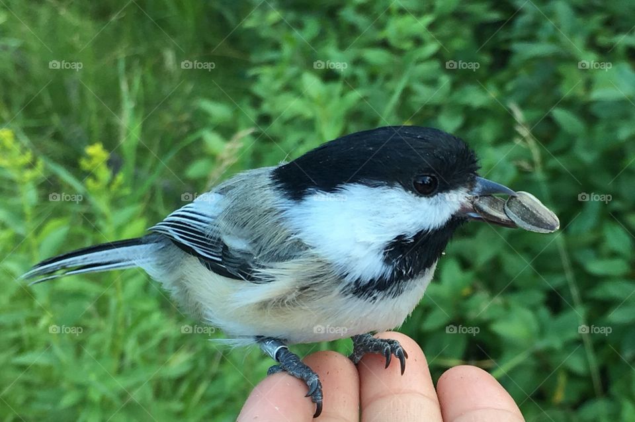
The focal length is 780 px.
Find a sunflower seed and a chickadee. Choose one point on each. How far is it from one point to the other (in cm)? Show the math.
Sunflower seed: pixel (530, 213), depth ~ 16.1 cm
Chickadee: pixel (311, 242), depth ~ 16.2 cm
Offset in the image plane ~ 4.6 cm
Depth offset = 16.2 - 16.1 = 0.1 cm
Straight-line distance = sqrt(offset in the image plane**2 + depth offset**2) = sqrt(4.6**2 + 0.1**2) = 4.6 cm
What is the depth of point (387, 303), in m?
0.160
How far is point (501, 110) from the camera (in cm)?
24.2
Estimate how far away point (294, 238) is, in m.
0.165
